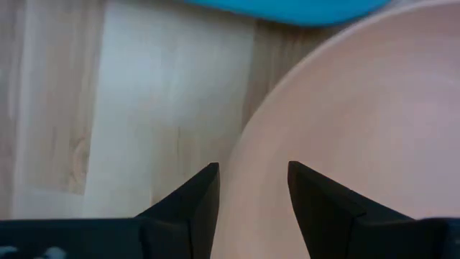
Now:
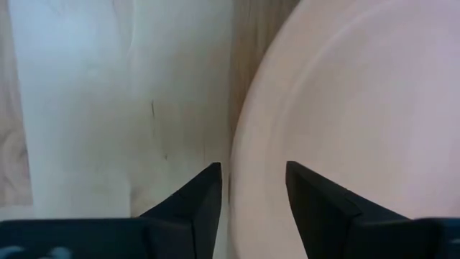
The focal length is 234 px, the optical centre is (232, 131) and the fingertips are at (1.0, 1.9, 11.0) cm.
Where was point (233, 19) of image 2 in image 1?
[249, 69]
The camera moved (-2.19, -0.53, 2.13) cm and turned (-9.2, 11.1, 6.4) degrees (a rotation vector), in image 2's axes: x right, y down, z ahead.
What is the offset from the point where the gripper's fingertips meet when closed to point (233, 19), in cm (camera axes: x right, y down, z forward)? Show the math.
Match in image 1: (249, 69)
Lens distortion: small
With the camera's turn undone = (249, 69) rotated by (9.2, -11.1, -6.4) degrees = (193, 27)
Parallax in x = 193 - 233 = -40 px
Pixels from centre = 193 - 232 = -39 px
Depth = (focal length * move right - pixels from centre * move ahead) / parallax = (234 * (-2.19) - (-39) * 2.13) / (-40) = (-512.46 - (-83.07)) / (-40) = -429.39 / (-40) = 10.7 cm
Right of the camera = (x - centre x) * depth / focal length = (233 - 232) * 10.7 / 234 = 0.0 cm
Down from the camera = (y - centre y) * depth / focal length = (19 - 131) * 10.7 / 234 = -5.1 cm
From the fingertips = (right, down, depth) - fingertips = (0.0, -5.1, 10.7) - (1.0, 1.9, 11.0) = (-1.0, -7.0, -0.3) cm
Between the fingers? no
